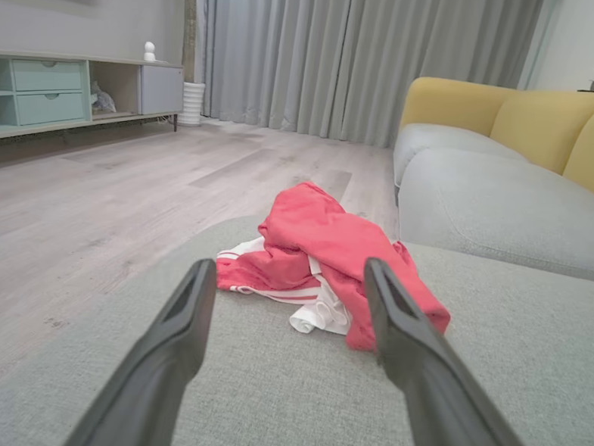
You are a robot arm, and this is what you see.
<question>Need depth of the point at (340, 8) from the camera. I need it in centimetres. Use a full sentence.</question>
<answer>The depth of the point at (340, 8) is 343.2 centimetres.</answer>
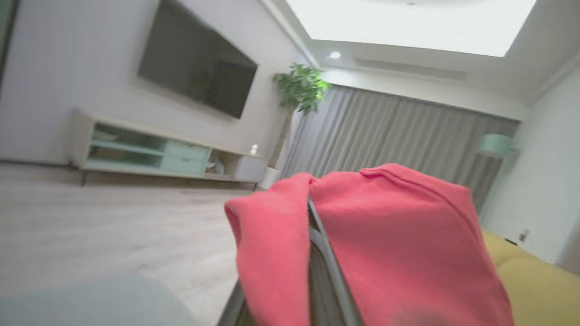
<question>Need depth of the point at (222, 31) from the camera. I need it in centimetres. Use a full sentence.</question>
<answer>The depth of the point at (222, 31) is 230.9 centimetres.</answer>
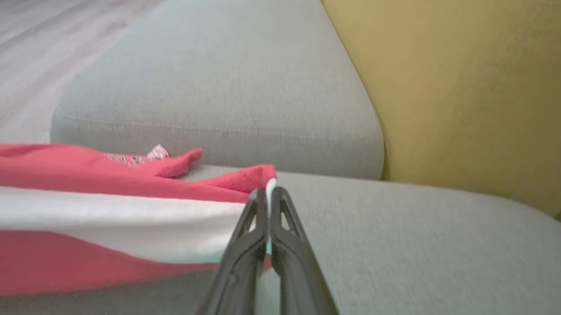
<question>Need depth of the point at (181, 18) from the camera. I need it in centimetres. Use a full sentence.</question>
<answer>The depth of the point at (181, 18) is 66.8 centimetres.</answer>
